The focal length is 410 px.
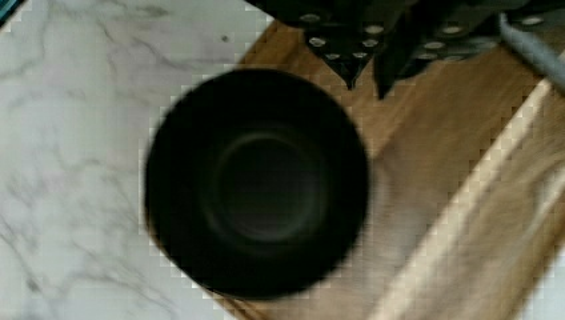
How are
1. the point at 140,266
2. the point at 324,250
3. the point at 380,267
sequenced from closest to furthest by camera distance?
the point at 324,250, the point at 380,267, the point at 140,266

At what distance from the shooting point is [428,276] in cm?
34.2

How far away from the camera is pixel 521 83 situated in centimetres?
36.5

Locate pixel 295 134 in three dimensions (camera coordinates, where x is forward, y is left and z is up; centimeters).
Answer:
(36.3, -0.6, 2.0)

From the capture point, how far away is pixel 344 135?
32.0 centimetres

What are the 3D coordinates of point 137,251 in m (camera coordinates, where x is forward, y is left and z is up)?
(0.378, 0.138, -0.087)

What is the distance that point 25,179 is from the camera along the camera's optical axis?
15.76 inches

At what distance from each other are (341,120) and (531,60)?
185 millimetres

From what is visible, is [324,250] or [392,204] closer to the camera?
[324,250]

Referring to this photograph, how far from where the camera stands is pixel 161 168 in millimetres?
319

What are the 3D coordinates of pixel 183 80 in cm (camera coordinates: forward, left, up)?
(40.7, 10.5, 7.5)

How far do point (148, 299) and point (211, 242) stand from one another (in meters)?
0.090

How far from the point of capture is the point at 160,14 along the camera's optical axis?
0.426m

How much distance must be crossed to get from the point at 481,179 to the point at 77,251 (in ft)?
1.209

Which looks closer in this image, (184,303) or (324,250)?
(324,250)

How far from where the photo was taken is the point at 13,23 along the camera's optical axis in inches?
17.15

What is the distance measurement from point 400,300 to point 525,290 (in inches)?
3.99

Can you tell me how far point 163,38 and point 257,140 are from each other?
154 mm

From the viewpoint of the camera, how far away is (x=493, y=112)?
1.190 ft

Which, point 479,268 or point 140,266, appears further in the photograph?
point 140,266

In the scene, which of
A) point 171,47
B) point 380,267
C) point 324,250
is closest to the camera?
point 324,250

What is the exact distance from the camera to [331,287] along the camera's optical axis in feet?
1.134

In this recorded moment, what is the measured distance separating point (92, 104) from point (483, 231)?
1.250ft
